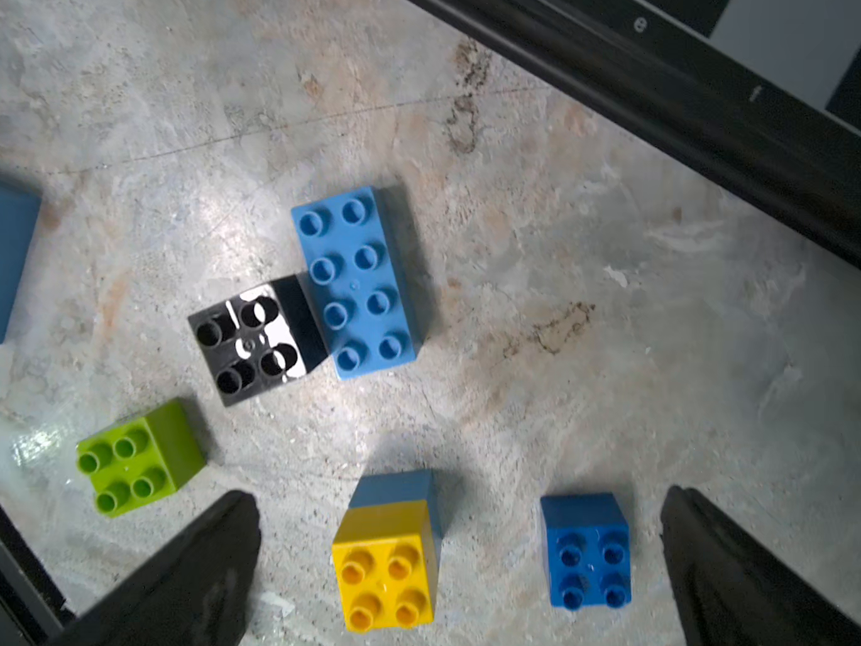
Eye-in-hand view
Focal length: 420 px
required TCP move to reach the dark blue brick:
Right: 5.2cm; down: 7.9cm; forward: 4.1cm
